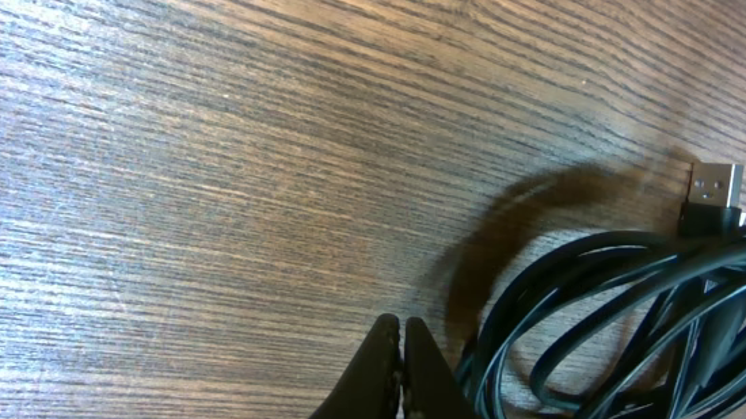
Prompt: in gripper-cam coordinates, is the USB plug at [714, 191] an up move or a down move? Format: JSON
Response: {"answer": "up"}

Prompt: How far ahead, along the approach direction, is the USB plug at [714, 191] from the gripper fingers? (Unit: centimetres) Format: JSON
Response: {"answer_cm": 4.1}

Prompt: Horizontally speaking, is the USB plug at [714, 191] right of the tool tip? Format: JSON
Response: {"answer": true}

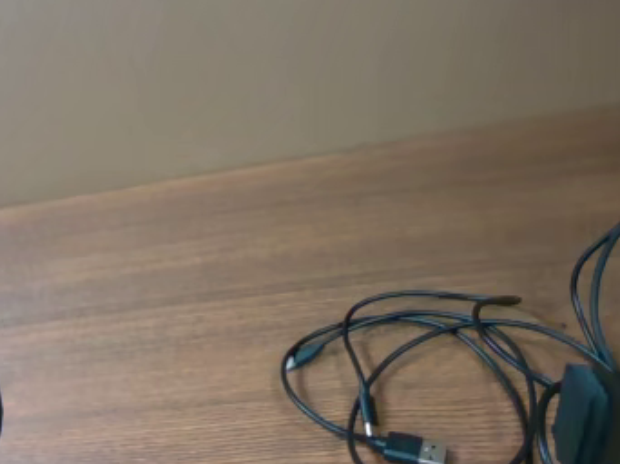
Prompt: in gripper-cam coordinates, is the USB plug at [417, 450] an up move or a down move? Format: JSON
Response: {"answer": "down"}

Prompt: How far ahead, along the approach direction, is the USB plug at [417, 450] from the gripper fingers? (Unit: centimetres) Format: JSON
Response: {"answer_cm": 13.2}

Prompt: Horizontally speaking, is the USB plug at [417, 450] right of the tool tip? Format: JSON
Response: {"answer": true}

